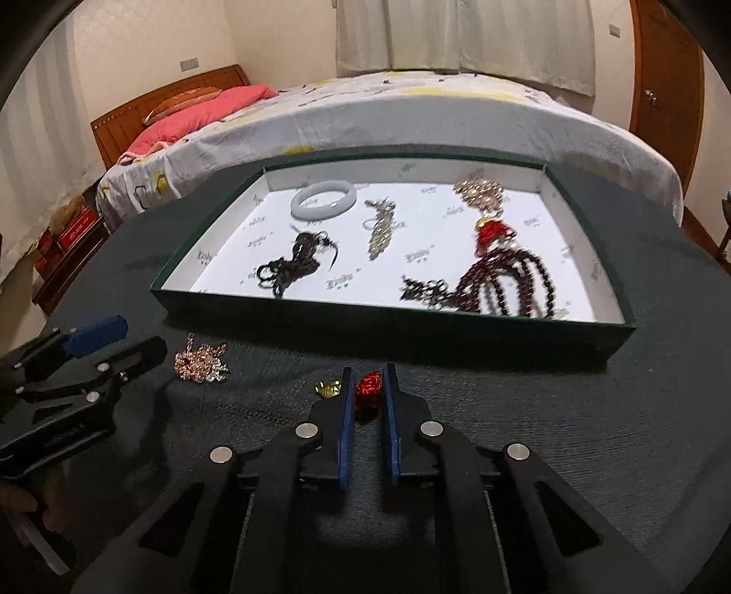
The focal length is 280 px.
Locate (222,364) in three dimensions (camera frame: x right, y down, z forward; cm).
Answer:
(-9.5, 3.7, 16.1)

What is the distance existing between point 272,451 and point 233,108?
1571 mm

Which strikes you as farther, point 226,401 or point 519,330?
point 226,401

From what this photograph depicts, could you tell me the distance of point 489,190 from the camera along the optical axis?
9.47 inches

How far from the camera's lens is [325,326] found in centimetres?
15.1

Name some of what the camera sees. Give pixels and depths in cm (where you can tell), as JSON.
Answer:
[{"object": "red ornament", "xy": [368, 386], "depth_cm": 12.9}, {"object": "chain", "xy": [201, 363]}, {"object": "tray", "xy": [389, 325], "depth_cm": 13.7}, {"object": "gold charm", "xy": [328, 389]}]

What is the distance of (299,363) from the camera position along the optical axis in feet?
0.514

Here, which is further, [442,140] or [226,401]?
[442,140]

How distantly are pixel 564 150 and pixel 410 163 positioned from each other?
33.5 centimetres

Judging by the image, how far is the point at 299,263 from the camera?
0.669ft

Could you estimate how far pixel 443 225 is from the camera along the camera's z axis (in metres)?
0.225

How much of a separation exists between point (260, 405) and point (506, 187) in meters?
0.300

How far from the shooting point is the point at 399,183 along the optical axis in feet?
0.930

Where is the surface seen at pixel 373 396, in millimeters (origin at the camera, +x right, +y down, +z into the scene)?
(2, 43, 129)

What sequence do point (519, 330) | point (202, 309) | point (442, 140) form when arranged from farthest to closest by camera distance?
point (442, 140)
point (202, 309)
point (519, 330)

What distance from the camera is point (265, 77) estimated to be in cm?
151.1

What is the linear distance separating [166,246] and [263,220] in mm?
152

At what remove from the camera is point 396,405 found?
91 mm
